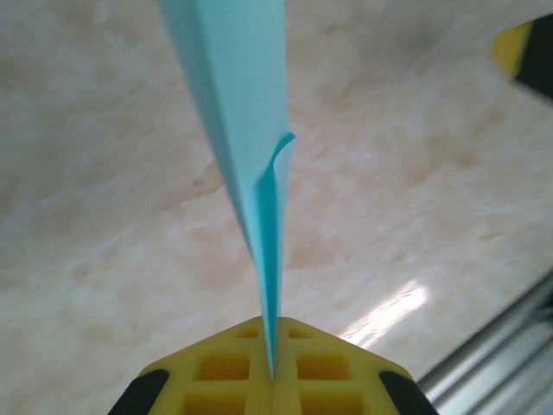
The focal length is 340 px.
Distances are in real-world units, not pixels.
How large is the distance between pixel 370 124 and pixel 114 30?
0.925 ft

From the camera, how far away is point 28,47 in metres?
0.326

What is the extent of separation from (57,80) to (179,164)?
143mm

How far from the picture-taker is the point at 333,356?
7.2 cm

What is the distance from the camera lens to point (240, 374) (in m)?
0.073

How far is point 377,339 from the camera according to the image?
0.332 m

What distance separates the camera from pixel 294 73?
1.192ft

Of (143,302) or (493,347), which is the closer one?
(143,302)

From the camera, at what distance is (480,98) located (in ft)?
1.294

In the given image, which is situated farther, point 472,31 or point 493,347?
point 472,31

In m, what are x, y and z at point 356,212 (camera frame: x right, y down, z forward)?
(0.088, 0.002, 0.350)

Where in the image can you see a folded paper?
[234,78]

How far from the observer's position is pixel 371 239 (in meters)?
0.348

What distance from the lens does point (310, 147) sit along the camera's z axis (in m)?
0.353

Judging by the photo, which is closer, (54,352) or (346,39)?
(54,352)

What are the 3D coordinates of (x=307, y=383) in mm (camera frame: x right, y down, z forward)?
(7, 31, 61)

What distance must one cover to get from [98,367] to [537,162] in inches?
20.06

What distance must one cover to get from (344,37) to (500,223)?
0.888 ft
